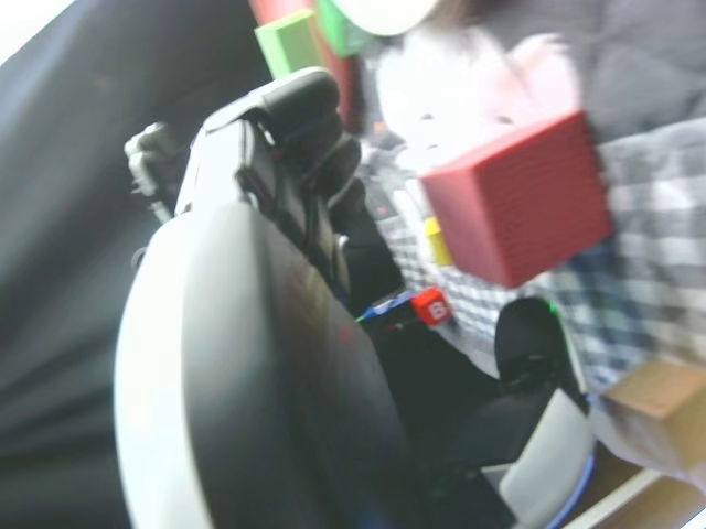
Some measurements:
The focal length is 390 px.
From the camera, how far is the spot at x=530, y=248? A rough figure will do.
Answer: 11 centimetres.
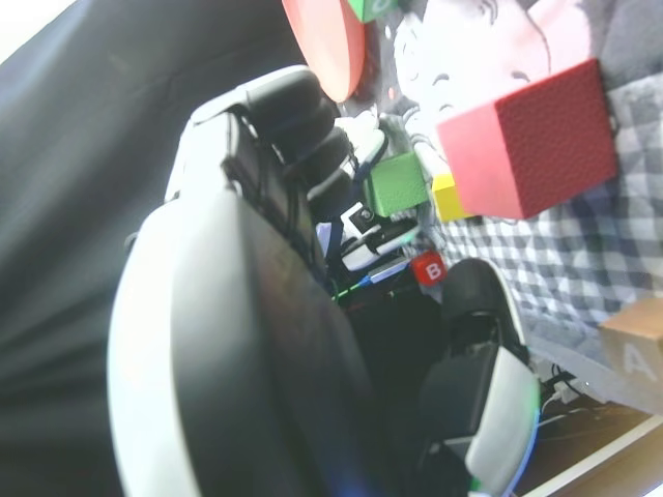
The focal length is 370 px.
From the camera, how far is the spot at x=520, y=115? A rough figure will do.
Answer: 11 centimetres.
